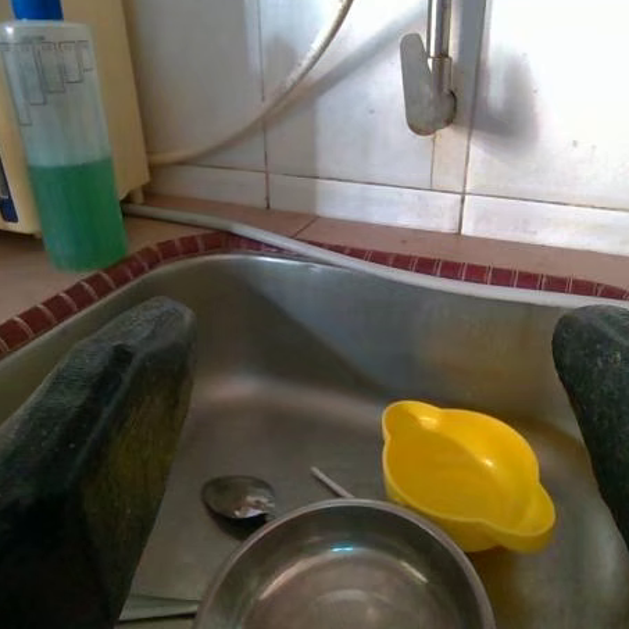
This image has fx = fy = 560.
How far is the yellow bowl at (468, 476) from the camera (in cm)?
36.7
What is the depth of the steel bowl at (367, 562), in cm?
32.6
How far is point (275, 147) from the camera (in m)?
0.516
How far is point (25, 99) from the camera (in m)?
0.362
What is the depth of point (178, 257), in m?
0.464
